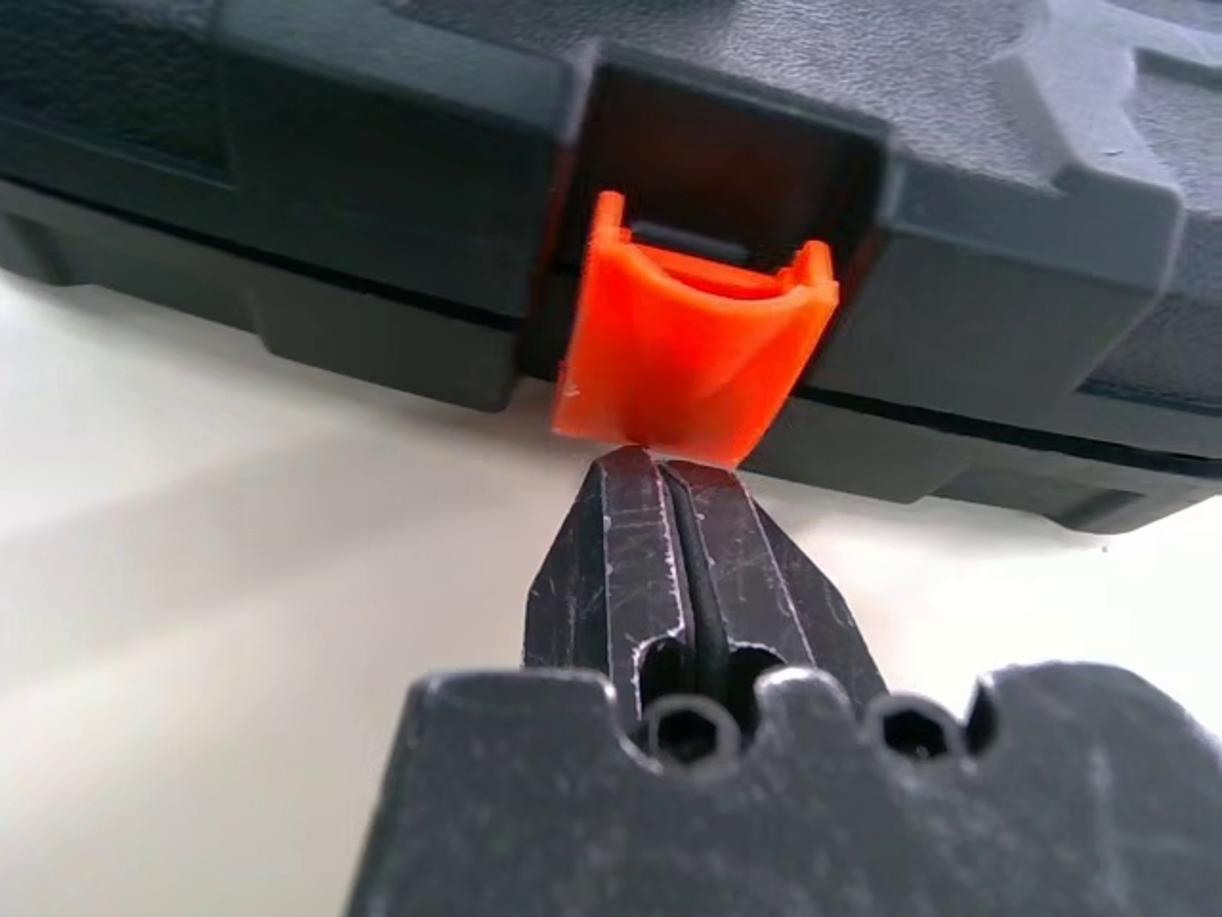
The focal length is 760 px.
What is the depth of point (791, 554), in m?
0.07
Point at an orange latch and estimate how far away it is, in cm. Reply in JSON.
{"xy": [694, 356], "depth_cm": 8.1}
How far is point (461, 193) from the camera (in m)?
0.08
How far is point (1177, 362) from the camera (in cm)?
9.7
